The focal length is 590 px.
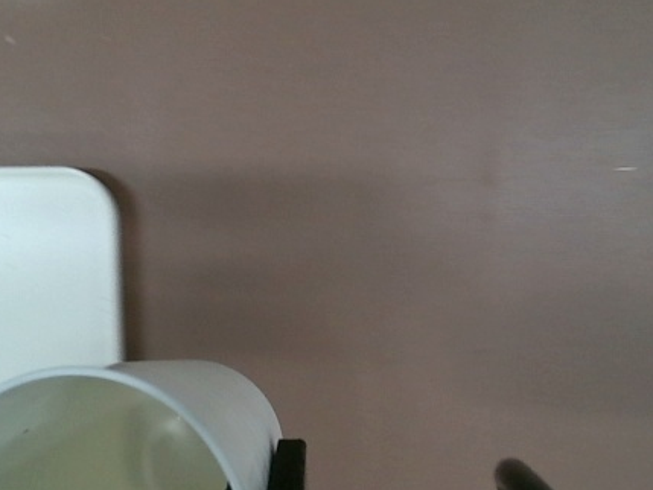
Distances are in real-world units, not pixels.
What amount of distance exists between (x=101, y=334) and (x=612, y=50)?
0.35 metres

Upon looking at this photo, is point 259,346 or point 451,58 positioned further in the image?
point 259,346

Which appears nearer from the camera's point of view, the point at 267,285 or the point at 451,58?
the point at 451,58

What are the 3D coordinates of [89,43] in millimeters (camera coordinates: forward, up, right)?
(362, 125, -148)

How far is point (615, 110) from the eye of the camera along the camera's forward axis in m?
0.34

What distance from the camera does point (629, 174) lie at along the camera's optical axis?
339 millimetres

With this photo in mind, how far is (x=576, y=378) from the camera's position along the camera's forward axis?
1.159 feet

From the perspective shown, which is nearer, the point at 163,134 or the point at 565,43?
the point at 565,43

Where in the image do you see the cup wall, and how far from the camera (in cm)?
(76,474), 17.5 cm

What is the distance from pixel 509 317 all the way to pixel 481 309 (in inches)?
0.66

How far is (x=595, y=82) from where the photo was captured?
1.104 feet

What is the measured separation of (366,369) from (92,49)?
0.859 ft

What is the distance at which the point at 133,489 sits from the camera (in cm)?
19.5

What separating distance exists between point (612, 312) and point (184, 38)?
0.30 meters

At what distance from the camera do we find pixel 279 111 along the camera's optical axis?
35.6 cm

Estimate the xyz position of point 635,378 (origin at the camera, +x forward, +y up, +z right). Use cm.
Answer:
(35.0, -7.9, 18.2)

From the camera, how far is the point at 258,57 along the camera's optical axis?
0.35 m

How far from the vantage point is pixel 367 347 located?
36.5 cm
